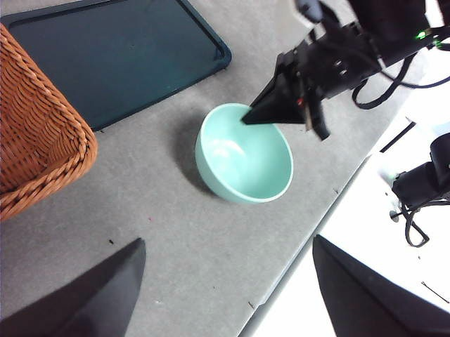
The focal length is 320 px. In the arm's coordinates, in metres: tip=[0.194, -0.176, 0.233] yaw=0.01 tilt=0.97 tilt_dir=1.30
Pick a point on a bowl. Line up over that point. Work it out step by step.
Bowl: pixel (242, 158)
Going straight down, the gripper lands at: (143, 317)
Offset right in the image ≈ 0.099 m
Offset up in the image ≈ 0.191 m
Image right, in the arm's axes = (cos(yaw), sin(yaw)) = (cos(0.01), sin(0.01)) = (1.000, 0.010)
Image up, in the arm's axes = (-sin(yaw), cos(yaw)) = (-0.010, 1.000)
Move = offset right * image right + offset up * image up = 0.099 * (1.000, 0.010) + 0.191 * (-0.010, 1.000) = (0.097, 0.192) m
Target = tip + move = (0.194, -0.176) + (0.097, 0.192) = (0.291, 0.016) m
Distance to move = sqrt(0.097^2 + 0.192^2) = 0.215 m
Lined up to begin with (within 0.02 m)? 0.215 >= 0.02, so no
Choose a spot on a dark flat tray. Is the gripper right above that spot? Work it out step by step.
Dark flat tray: pixel (120, 49)
Going straight down, the gripper lands at: (143, 317)
Offset right in the image ≈ -0.074 m
Offset up in the image ≈ 0.303 m
Image right, in the arm's axes = (cos(yaw), sin(yaw)) = (cos(0.01), sin(0.01)) = (1.000, 0.010)
Image up, in the arm's axes = (-sin(yaw), cos(yaw)) = (-0.010, 1.000)
Move = offset right * image right + offset up * image up = -0.074 * (1.000, 0.010) + 0.303 * (-0.010, 1.000) = (-0.077, 0.302) m
Target = tip + move = (0.194, -0.176) + (-0.077, 0.302) = (0.117, 0.126) m
Distance to move = sqrt((-0.077)^2 + 0.302^2) = 0.312 m
Lined up (within 0.02 m)? 0.312 >= 0.02, so no
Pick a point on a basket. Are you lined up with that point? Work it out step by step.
Basket: pixel (35, 134)
Going straight down, the gripper lands at: (143, 317)
Offset right in the image ≈ -0.125 m
Offset up in the image ≈ 0.145 m
Image right, in the arm's axes = (cos(yaw), sin(yaw)) = (cos(0.01), sin(0.01)) = (1.000, 0.010)
Image up, in the arm's axes = (-sin(yaw), cos(yaw)) = (-0.010, 1.000)
Move = offset right * image right + offset up * image up = -0.125 * (1.000, 0.010) + 0.145 * (-0.010, 1.000) = (-0.126, 0.144) m
Target = tip + move = (0.194, -0.176) + (-0.126, 0.144) = (0.068, -0.032) m
Distance to move = sqrt((-0.126)^2 + 0.144^2) = 0.191 m
Lined up (within 0.02 m)? 0.191 >= 0.02, so no
